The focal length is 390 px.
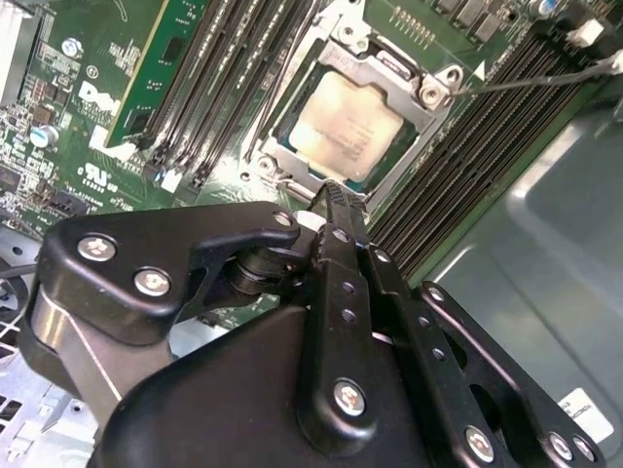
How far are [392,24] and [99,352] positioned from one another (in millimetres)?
165

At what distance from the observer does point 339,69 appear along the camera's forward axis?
0.168 m

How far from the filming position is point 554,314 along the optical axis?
0.485ft

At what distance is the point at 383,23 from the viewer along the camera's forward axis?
165 mm

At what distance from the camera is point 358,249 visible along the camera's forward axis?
0.131 m

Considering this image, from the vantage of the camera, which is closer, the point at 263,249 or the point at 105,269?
the point at 105,269

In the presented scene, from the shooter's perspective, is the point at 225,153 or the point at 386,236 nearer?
the point at 225,153

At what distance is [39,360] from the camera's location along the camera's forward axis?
2.96 inches

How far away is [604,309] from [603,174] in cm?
6.3

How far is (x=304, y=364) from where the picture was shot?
0.229 ft

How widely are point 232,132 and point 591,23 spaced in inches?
6.14

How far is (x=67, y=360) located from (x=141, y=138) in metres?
0.130

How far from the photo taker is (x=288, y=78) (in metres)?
0.174

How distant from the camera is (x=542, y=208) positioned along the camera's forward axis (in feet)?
0.592

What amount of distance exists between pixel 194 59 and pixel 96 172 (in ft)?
0.255

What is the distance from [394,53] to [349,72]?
0.070 ft

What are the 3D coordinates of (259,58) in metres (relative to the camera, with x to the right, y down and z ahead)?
(-0.022, -0.077, 0.169)

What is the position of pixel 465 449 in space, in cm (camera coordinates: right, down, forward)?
(2.5, 3.5, 6.2)

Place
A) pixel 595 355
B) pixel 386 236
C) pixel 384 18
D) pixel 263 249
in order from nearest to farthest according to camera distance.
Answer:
pixel 263 249 → pixel 595 355 → pixel 384 18 → pixel 386 236

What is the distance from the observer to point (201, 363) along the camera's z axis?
0.063m

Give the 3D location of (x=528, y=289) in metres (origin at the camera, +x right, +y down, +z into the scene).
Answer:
(0.093, 0.024, 0.164)

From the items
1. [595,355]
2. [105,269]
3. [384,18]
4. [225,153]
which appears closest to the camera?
[105,269]
